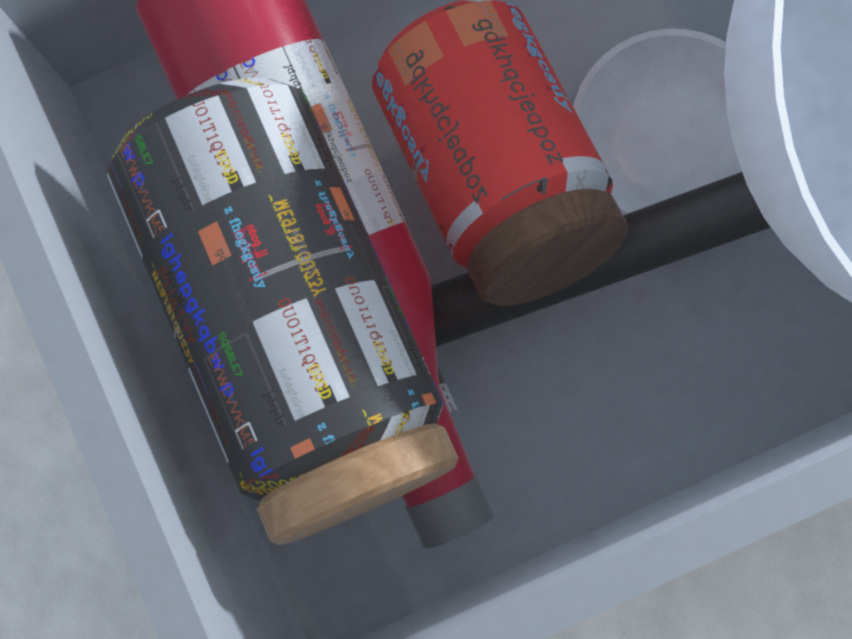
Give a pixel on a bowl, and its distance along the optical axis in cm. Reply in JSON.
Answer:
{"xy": [659, 116], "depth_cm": 65.6}

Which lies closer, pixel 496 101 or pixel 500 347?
pixel 496 101

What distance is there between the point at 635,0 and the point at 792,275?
0.142m

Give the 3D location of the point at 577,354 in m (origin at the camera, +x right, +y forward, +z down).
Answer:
(0.066, 0.647, 0.015)

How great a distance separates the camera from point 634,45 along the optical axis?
2.117ft

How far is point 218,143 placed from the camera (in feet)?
1.530

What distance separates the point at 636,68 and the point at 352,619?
0.882 ft

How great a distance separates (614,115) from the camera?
656 millimetres

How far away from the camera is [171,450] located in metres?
0.501

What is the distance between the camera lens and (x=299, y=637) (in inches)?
24.02

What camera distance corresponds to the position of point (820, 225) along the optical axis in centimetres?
44.3

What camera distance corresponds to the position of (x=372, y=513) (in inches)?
25.14

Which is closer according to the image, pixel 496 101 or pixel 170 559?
pixel 170 559

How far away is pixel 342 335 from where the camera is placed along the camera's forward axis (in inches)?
18.07

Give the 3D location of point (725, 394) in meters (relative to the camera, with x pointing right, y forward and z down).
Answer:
(0.130, 0.643, 0.033)

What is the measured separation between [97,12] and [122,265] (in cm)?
10.8

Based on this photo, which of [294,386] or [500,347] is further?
[500,347]

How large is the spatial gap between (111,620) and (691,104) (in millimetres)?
337
